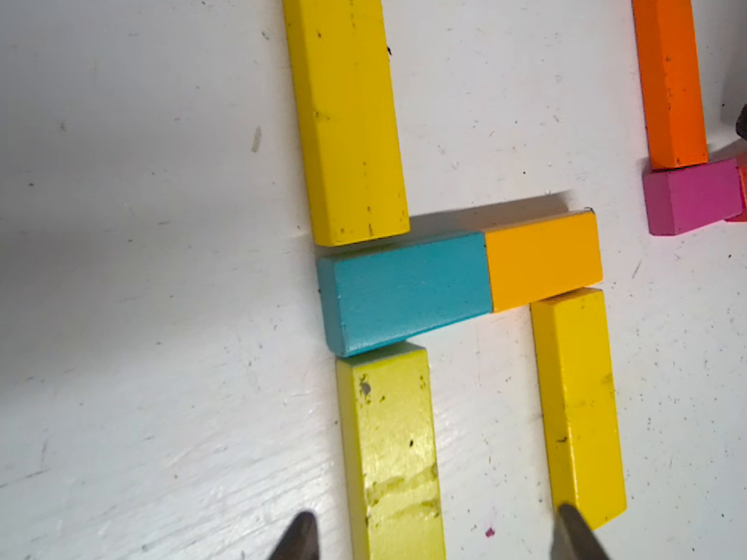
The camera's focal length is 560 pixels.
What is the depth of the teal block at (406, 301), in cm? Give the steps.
Real size: about 2.9 cm
Opposite edges: (398, 245), (412, 335)
Size in the image = sqrt((412 - 398)^2 + (335 - 245)^2) = 91 px
Distance = focal length * real size / size in the image = 560 * 2.9 / 91 = 17.8 cm
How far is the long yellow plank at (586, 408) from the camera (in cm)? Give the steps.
Real size: about 3.2 cm
Opposite edges: (543, 413), (616, 406)
Size in the image = sqrt((616 - 543)^2 + (413 - 406)^2) = 73 px
Distance = focal length * real size / size in the image = 560 * 3.2 / 73 = 24.5 cm
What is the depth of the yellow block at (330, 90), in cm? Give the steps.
Real size: about 3.1 cm
Opposite edges: (296, 95), (391, 83)
Size in the image = sqrt((391 - 296)^2 + (95 - 83)^2) = 96 px
Distance = focal length * real size / size in the image = 560 * 3.1 / 96 = 18.1 cm
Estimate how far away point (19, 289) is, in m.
0.144
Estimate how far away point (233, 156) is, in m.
0.173
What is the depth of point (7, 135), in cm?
14.3
